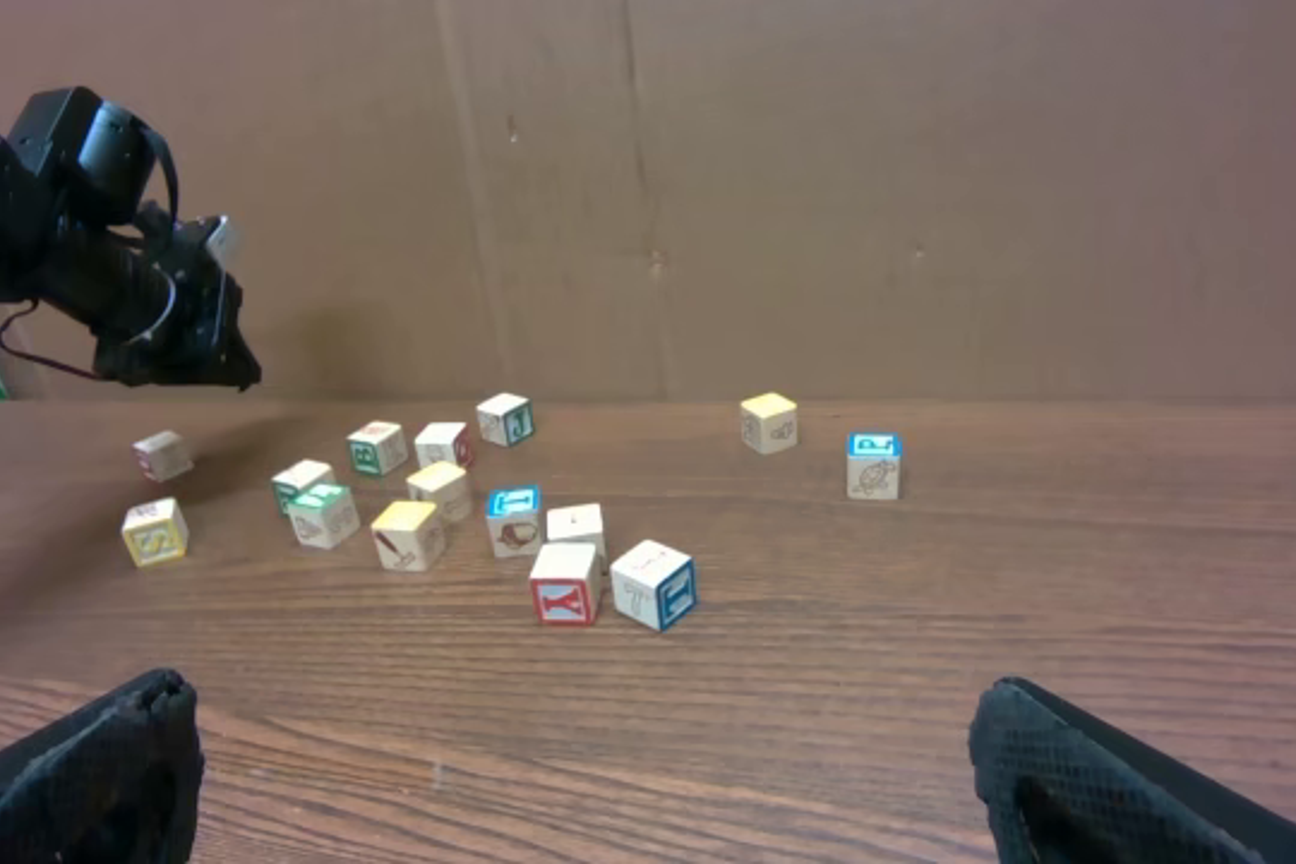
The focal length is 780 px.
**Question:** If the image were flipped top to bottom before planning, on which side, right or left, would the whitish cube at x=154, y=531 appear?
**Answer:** left

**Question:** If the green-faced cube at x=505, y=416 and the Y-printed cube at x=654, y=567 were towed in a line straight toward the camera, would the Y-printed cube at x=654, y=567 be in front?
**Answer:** yes

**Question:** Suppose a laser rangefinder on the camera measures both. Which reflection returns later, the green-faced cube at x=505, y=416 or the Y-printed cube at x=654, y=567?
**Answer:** the green-faced cube

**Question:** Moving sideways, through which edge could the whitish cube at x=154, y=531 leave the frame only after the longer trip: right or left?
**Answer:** right

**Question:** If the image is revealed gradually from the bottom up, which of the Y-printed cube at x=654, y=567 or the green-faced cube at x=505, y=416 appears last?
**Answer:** the green-faced cube

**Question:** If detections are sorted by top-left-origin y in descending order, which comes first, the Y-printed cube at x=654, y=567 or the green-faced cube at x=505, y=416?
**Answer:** the Y-printed cube

